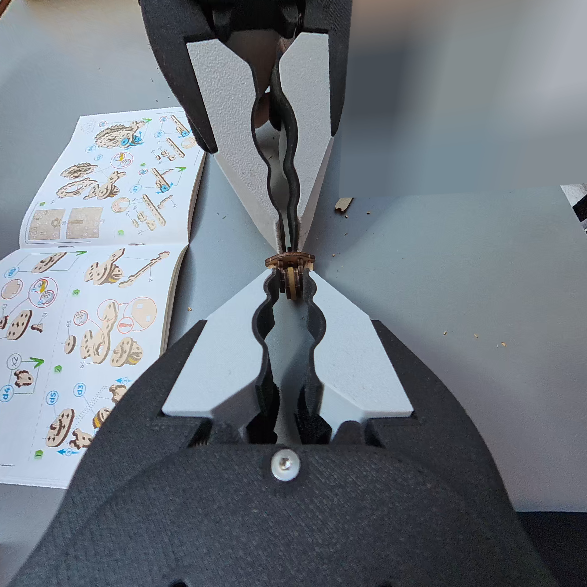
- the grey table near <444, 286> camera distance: 15.6 cm
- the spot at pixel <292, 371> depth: 14.7 cm
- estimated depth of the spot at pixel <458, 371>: 13.9 cm
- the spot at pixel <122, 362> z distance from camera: 15.2 cm
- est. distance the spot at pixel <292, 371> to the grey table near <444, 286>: 11.0 cm
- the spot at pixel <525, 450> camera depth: 12.3 cm
